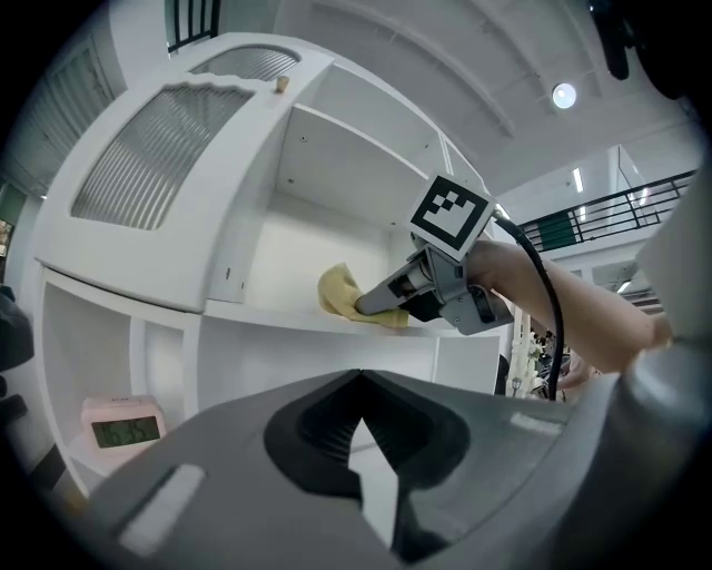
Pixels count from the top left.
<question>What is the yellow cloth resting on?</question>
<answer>A white cabinet shelf</answer>
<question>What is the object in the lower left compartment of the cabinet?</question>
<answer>It is a pink digital clock with a dark display.</answer>
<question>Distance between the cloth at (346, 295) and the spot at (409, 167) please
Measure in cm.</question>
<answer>Around 28.3 centimeters.</answer>
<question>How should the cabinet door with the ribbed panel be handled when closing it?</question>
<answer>Swing it shut gently so the ribbed panel isn't knocked or cracked.</answer>
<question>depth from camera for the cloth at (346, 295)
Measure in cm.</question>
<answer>The cloth at (346, 295) sits about 22.8 centimeters away.</answer>
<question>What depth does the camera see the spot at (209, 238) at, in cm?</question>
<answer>Approximately 11.4 centimeters.</answer>
